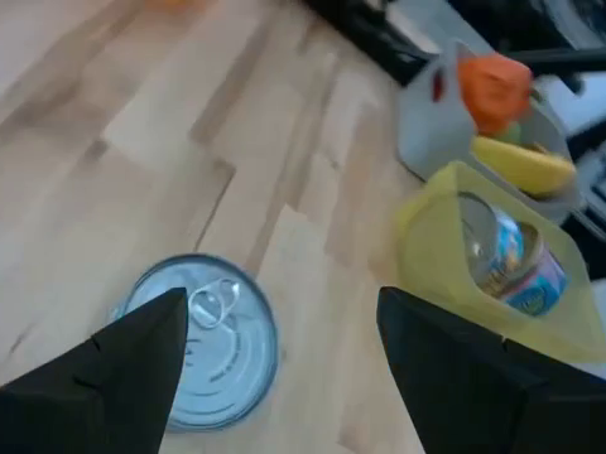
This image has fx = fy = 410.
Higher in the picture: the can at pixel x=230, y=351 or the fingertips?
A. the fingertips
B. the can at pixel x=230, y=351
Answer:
A. the fingertips
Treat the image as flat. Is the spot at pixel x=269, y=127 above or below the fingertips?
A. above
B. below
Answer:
A. above
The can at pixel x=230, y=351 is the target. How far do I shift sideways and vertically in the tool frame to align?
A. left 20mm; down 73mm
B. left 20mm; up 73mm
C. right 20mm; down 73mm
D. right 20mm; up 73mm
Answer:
A. left 20mm; down 73mm
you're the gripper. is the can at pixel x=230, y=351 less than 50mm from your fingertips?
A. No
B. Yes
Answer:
A. No
